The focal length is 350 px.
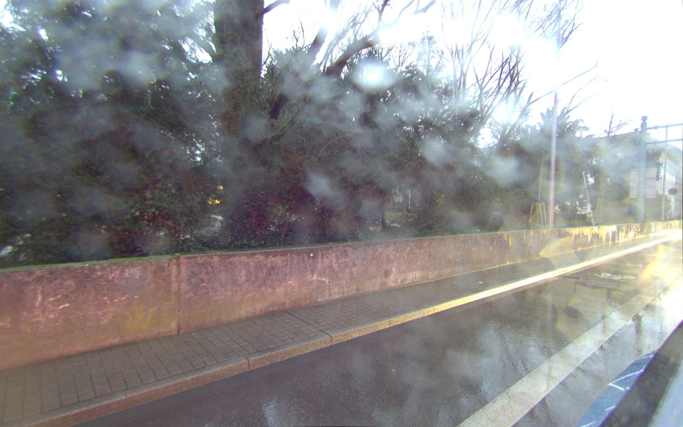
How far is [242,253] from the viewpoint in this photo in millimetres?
6270

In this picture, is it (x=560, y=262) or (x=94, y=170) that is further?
(x=560, y=262)

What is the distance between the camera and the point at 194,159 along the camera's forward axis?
18.6 feet

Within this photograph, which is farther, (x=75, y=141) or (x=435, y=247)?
(x=435, y=247)

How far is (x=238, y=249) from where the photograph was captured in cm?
623

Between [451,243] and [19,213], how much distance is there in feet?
22.8

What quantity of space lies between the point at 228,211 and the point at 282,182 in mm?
1394

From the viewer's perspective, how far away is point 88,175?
16.2ft

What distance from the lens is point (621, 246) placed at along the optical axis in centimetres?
1404

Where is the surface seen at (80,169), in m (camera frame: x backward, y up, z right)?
(-4.73, 0.52, -3.44)

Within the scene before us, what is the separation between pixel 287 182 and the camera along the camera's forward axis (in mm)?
6445

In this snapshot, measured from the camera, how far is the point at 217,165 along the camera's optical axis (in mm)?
6241

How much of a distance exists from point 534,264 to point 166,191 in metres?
8.78

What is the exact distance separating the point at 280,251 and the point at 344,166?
208 centimetres

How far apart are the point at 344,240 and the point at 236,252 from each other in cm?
227

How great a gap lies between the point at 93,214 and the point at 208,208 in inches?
91.0

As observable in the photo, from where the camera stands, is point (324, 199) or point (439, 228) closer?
point (324, 199)

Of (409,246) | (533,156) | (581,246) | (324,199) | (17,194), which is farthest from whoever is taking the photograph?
(533,156)

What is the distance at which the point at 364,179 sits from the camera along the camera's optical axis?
284 inches

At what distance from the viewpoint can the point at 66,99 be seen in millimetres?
4881

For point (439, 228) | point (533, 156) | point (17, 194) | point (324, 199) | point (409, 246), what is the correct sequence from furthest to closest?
point (533, 156) > point (439, 228) > point (324, 199) > point (409, 246) > point (17, 194)

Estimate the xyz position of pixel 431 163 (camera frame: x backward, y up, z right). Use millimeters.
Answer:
(-8794, 1105, 2351)

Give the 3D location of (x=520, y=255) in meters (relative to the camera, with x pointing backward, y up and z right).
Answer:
(-9.51, -1.19, 4.93)
